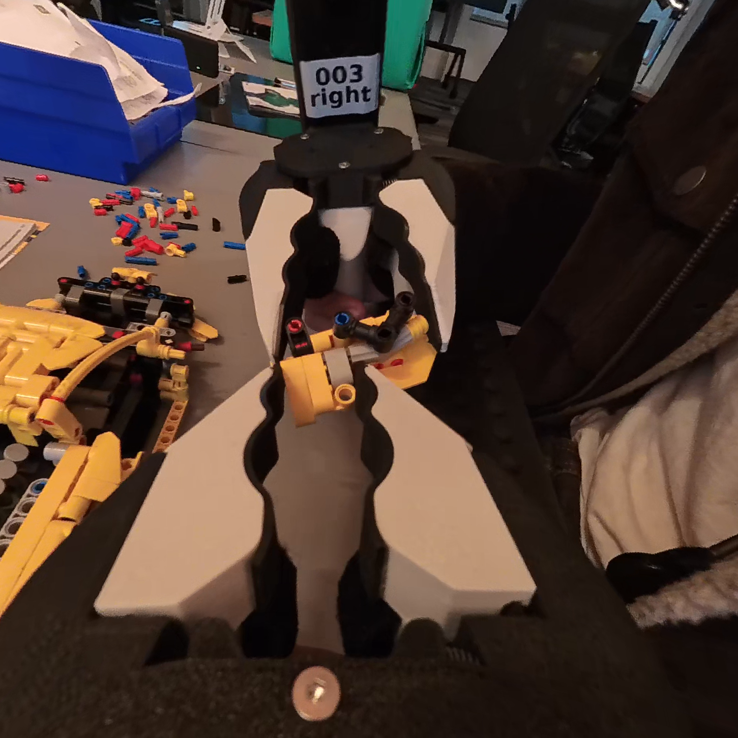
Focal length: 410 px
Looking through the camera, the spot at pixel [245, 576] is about 6 cm away.
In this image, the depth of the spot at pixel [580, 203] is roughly 33 cm.
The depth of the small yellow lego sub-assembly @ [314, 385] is 14 cm.
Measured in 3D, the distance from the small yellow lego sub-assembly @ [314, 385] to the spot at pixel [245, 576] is 8 cm.
